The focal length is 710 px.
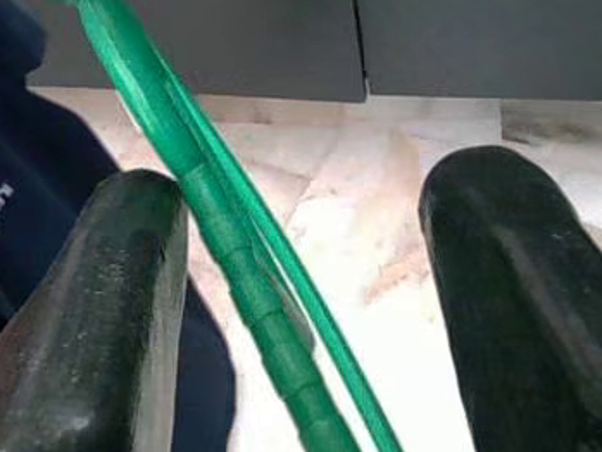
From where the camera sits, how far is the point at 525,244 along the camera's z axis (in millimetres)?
74

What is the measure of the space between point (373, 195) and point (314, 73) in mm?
234

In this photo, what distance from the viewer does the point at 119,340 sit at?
2.48 inches

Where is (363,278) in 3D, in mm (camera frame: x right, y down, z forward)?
(78, 63, 893)

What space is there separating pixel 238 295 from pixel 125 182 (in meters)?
0.02

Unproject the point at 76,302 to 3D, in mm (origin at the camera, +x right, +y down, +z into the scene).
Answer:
(-21, 7, 66)

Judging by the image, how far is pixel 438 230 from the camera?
0.302ft

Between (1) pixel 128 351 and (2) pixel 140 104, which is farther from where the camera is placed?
(2) pixel 140 104

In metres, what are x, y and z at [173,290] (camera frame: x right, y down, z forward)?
(-0.014, 0.007, 0.080)

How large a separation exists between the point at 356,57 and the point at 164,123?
25.96 inches

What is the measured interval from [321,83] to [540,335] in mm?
731

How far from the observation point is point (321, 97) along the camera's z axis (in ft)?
2.62

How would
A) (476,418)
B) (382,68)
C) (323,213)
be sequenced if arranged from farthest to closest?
(323,213) > (382,68) > (476,418)

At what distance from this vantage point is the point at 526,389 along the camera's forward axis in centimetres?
7.1

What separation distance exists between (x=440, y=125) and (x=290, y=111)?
0.22 metres

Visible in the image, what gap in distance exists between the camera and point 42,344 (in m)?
0.06

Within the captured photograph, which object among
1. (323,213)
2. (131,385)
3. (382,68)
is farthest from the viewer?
(323,213)

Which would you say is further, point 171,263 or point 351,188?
point 351,188

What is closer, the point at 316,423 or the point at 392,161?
the point at 316,423

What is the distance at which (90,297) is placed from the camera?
6.6 centimetres

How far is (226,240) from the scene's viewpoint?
9.7cm

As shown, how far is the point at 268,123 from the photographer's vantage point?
1.03m
